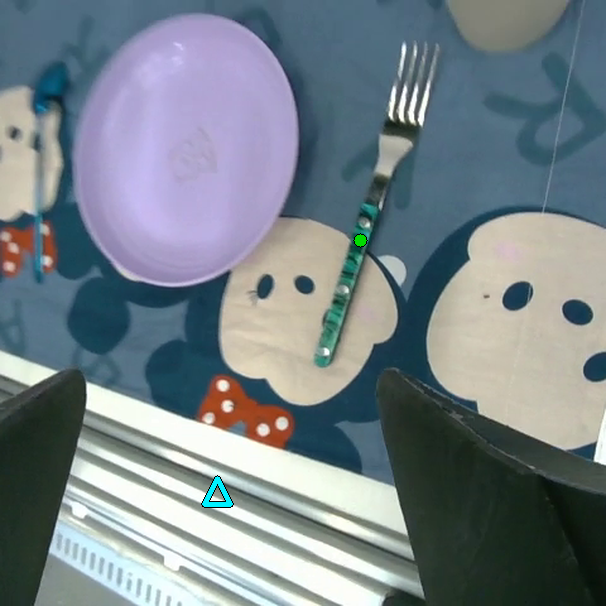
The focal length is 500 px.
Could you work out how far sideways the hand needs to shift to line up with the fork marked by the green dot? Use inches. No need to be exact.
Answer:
Right: 3in.
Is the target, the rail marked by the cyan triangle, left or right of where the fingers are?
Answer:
Left.
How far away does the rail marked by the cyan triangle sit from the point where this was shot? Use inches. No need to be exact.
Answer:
Approx. 16in.
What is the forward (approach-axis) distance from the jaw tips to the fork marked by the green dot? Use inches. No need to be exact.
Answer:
Approx. 6in.
